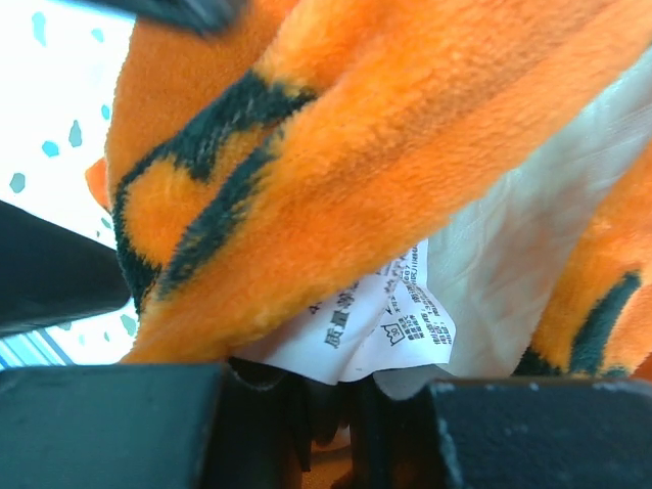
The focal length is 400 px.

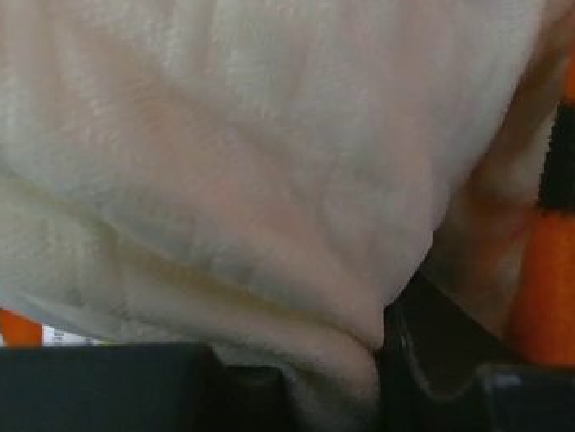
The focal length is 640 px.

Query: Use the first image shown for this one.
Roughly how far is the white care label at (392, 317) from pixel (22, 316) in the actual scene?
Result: Taking depth into account, the white care label at (392, 317) and pixel (22, 316) are 78mm apart.
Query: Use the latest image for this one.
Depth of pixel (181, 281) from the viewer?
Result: The camera is separated from pixel (181, 281) by 78mm.
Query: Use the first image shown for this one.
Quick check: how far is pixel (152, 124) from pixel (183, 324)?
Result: Pixel (183, 324) lies at a distance from pixel (152, 124) of about 38mm.
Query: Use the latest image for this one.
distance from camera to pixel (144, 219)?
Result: In camera coordinates, pixel (144, 219) has a depth of 73mm.
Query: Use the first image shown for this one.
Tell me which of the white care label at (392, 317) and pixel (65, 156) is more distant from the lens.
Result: Comparing the white care label at (392, 317) with pixel (65, 156), the object at greater depth is pixel (65, 156).
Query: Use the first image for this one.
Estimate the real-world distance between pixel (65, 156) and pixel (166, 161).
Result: The distance of pixel (65, 156) from pixel (166, 161) is about 251mm.
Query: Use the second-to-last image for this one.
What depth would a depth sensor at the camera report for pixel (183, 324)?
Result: Pixel (183, 324) is at a depth of 64mm.
